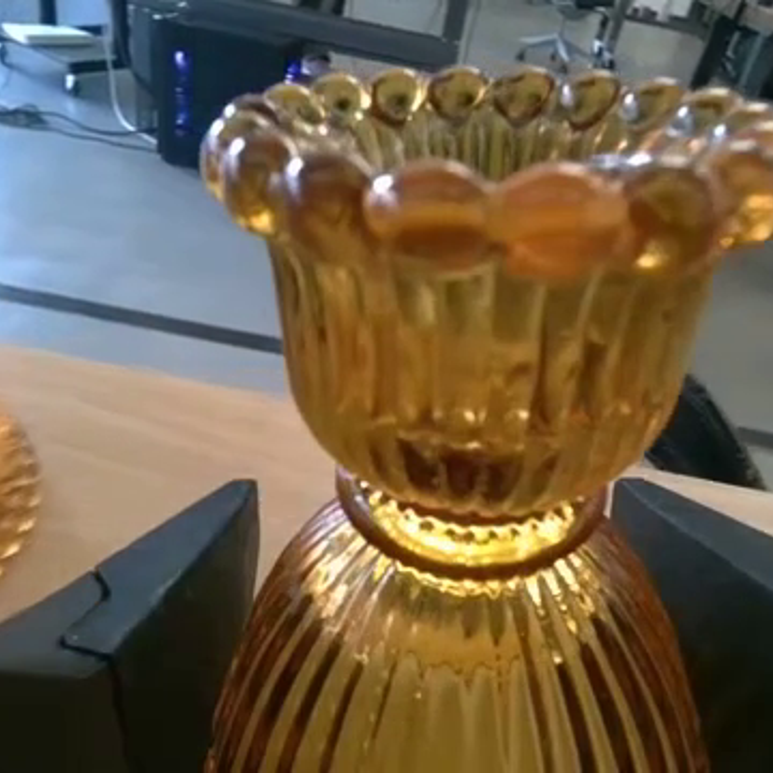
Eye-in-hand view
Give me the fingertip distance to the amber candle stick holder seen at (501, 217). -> 6.5 cm from the fingertips.
